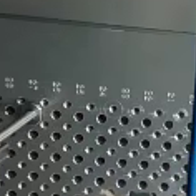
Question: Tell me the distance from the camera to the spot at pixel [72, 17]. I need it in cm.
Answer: 44.0 cm

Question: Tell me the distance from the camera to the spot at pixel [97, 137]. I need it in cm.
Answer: 45.8 cm

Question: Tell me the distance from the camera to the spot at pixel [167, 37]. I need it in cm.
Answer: 42.9 cm

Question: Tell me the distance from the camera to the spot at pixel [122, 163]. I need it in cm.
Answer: 46.2 cm

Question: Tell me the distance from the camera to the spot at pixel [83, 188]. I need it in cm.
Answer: 47.1 cm

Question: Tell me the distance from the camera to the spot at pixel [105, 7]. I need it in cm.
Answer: 43.3 cm

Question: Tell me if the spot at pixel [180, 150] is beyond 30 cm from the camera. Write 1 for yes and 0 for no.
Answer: 1

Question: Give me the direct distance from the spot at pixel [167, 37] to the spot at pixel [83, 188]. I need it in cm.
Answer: 15.9 cm

